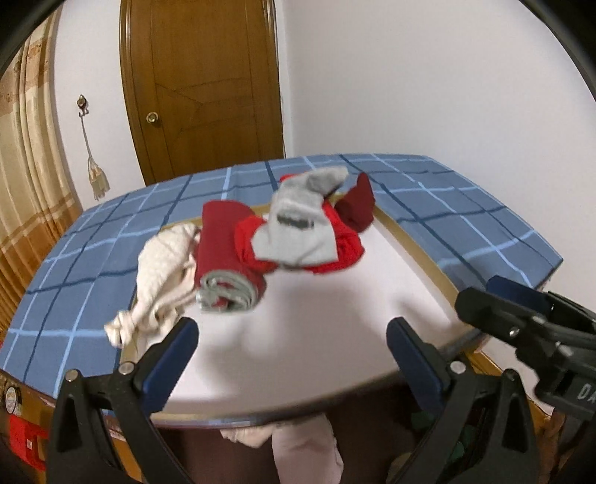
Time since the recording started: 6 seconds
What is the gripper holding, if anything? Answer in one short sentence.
The gripper isn't holding anything.
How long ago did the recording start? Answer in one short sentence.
The recording started 6 seconds ago.
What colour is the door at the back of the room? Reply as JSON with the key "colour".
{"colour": "brown"}
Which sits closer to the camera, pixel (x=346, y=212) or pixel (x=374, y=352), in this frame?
pixel (x=374, y=352)
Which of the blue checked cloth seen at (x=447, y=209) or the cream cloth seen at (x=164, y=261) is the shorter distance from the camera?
cream cloth
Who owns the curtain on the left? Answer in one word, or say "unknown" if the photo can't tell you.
Unknown
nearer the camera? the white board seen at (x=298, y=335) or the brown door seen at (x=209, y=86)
white board
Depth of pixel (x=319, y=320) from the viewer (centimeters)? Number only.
17.3
